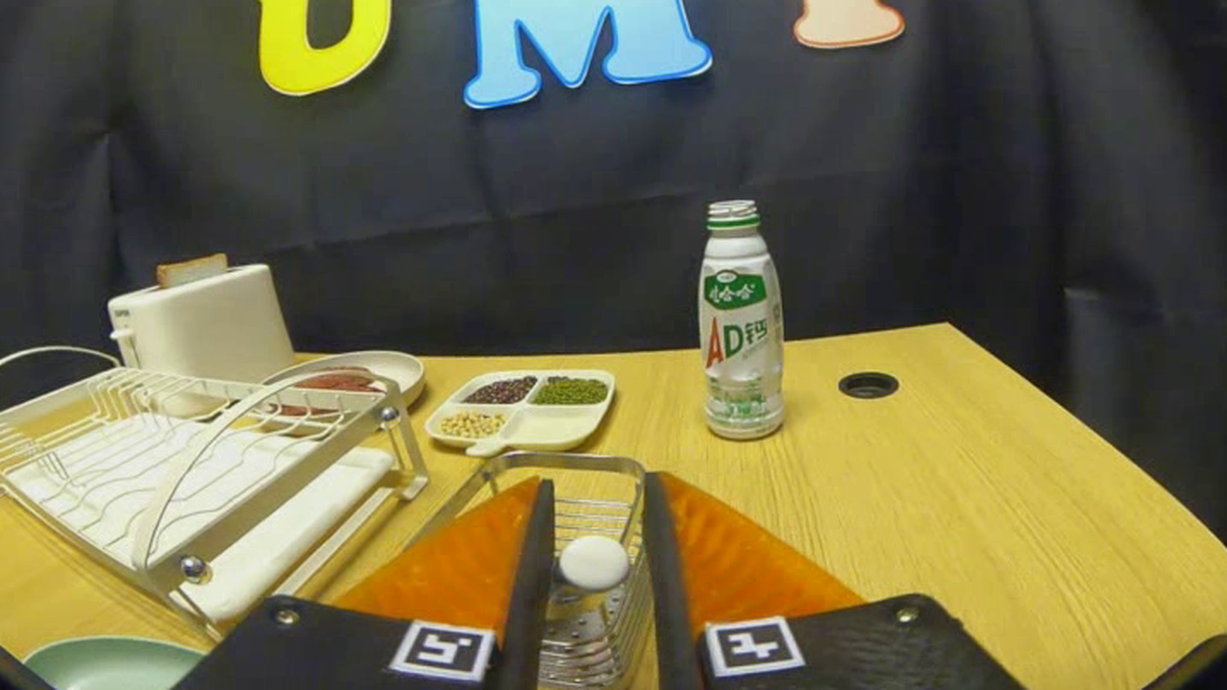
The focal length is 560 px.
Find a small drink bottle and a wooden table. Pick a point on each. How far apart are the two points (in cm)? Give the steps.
Small drink bottle: pixel (740, 322), depth ≈ 37.9 cm
Wooden table: pixel (969, 514), depth ≈ 23.9 cm
Offset in the image plane ≈ 16.4 cm
Depth offset = 37.9 − 23.9 = 14.0 cm
Straight-line distance = √(offset in the image plane² + depth offset²) = √(16.4² + 14.0²) = 21.6 cm
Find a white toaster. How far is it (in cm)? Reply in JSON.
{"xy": [202, 322], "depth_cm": 49.4}
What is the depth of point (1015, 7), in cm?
56.3
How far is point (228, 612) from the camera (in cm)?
17.1
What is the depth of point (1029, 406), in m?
0.346
